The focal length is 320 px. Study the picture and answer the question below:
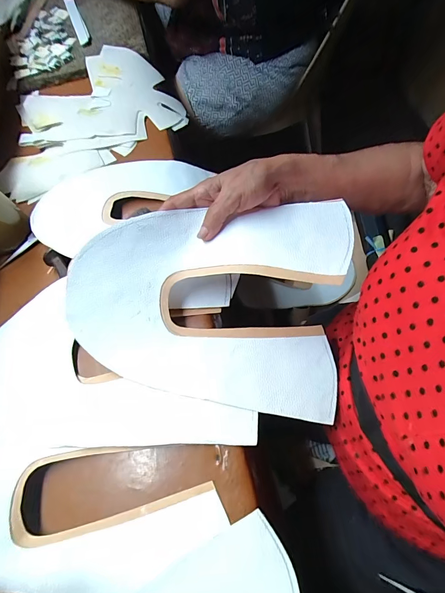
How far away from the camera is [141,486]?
12.27 inches

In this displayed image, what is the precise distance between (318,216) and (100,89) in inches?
19.30

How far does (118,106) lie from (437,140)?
495 millimetres

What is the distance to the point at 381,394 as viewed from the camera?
0.854 ft

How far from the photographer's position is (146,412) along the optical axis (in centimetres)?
33.4

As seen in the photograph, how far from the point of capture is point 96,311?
0.346 meters

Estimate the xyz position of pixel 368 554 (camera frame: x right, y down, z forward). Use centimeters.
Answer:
(16.5, 29.3, 36.0)

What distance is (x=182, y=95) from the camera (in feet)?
2.264

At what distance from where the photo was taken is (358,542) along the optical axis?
36.7 centimetres

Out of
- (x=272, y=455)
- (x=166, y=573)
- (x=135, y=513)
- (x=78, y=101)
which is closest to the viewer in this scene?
(x=166, y=573)

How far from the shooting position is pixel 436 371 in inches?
8.37

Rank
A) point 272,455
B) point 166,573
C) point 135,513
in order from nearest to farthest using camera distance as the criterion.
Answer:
point 166,573, point 135,513, point 272,455

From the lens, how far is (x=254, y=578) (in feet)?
0.880

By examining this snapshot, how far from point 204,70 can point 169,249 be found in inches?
21.83

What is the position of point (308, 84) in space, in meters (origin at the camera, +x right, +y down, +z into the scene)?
(0.203, -0.497, 0.744)

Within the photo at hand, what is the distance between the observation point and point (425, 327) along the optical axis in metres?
0.224

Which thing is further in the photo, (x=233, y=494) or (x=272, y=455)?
(x=272, y=455)

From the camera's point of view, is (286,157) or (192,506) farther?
(286,157)

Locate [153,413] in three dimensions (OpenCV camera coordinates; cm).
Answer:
(-7.2, 12.3, 33.2)

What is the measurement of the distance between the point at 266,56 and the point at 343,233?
1.832 feet

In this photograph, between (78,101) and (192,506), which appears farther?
(78,101)

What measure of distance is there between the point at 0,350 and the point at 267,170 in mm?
355

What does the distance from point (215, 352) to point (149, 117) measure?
1.437ft
